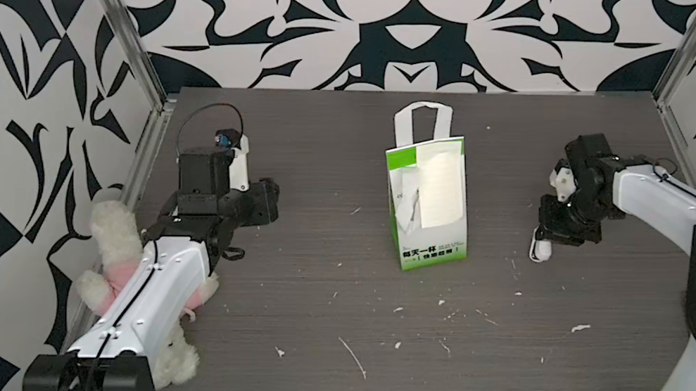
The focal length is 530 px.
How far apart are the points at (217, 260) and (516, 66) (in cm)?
82.6
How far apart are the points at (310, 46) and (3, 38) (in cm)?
55.5
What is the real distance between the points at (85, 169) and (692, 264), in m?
0.987
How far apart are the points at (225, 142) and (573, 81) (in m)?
0.843
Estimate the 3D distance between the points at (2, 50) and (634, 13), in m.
1.135
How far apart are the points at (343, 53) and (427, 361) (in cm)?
65.7
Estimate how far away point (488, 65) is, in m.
1.218
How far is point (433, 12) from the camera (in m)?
1.116
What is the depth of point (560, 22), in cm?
113.6
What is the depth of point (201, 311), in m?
0.900
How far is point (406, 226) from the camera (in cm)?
80.3
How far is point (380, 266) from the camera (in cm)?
95.8
